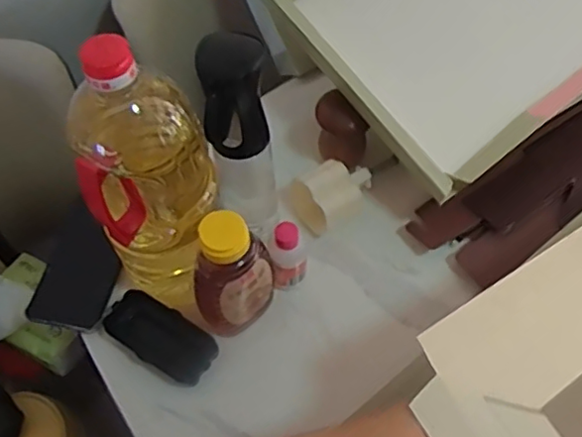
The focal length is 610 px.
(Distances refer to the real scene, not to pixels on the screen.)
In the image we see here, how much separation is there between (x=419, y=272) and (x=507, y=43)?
323mm

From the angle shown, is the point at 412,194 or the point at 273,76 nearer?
the point at 412,194

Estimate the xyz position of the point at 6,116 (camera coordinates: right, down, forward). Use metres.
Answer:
(-0.368, -0.132, 0.778)

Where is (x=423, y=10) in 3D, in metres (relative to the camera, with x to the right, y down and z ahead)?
(0.162, -0.254, 0.741)

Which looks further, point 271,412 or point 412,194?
point 412,194

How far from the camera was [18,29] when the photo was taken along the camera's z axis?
2.574 ft

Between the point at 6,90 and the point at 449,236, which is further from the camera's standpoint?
the point at 6,90

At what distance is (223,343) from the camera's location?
0.59 metres

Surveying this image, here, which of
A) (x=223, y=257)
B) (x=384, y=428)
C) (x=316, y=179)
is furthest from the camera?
(x=316, y=179)

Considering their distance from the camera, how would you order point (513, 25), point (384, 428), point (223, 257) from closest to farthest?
point (384, 428), point (223, 257), point (513, 25)

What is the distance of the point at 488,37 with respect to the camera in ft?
2.45

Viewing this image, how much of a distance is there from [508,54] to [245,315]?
1.518ft

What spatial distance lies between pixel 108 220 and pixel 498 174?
407mm

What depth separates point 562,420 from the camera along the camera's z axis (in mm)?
402

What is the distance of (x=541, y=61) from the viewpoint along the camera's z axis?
0.74 metres

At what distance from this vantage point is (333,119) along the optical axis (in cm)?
64.0

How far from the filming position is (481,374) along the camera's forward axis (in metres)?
0.41

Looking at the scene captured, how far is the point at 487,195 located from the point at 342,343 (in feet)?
0.73

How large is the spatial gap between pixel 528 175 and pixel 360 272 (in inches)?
8.13

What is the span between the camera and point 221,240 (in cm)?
48.5

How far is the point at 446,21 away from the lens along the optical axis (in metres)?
0.75

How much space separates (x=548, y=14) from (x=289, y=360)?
0.52 metres

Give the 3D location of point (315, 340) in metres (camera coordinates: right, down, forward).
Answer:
(0.024, 0.118, 0.589)
